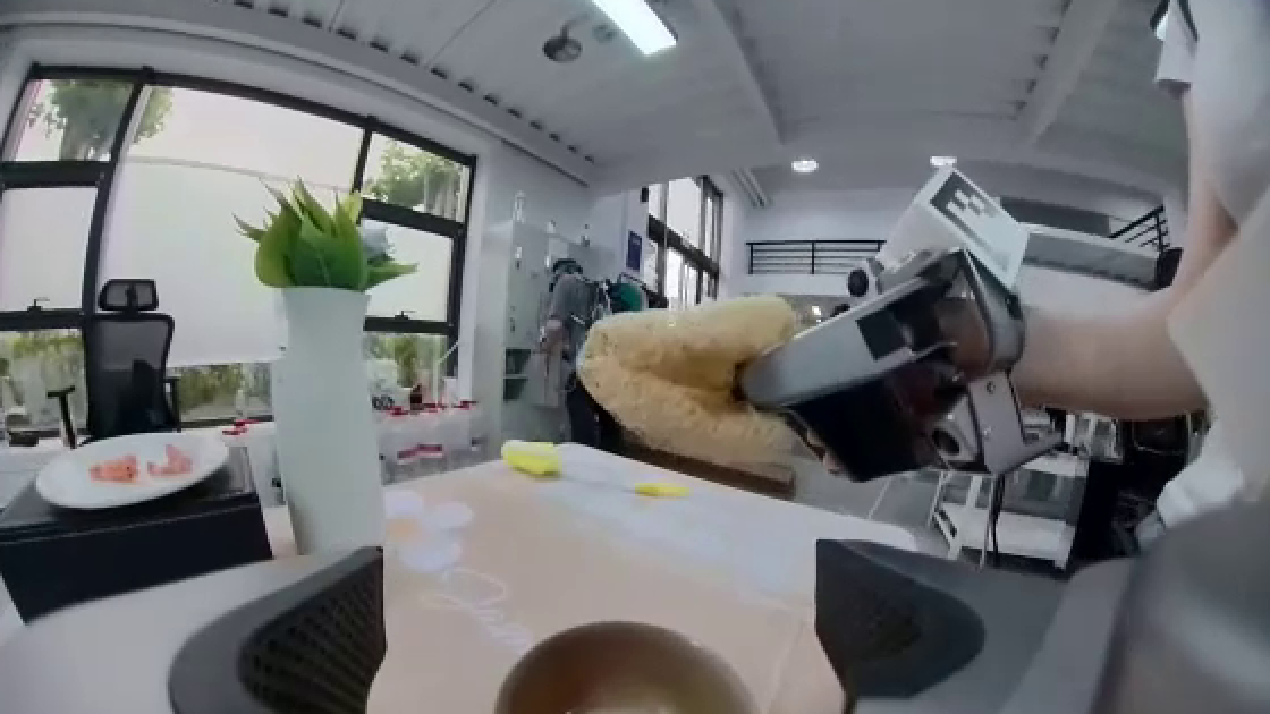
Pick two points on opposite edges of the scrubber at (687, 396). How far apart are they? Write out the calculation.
Real size ≈ 6.0 cm
Opposite edges: (687, 311), (687, 456)
Size in pixels = 456 - 311 = 145 px
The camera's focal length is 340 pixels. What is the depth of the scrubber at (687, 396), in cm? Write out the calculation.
Distance = focal length × real size / size in pixels = 340 × 6.0 / 145 = 14.1 cm
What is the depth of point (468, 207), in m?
2.667
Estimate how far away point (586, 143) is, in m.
2.942
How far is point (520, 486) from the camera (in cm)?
46.4
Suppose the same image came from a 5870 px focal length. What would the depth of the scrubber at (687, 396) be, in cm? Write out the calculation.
Distance = focal length × real size / size in pixels = 5870 × 6.0 / 145 = 242.9 cm
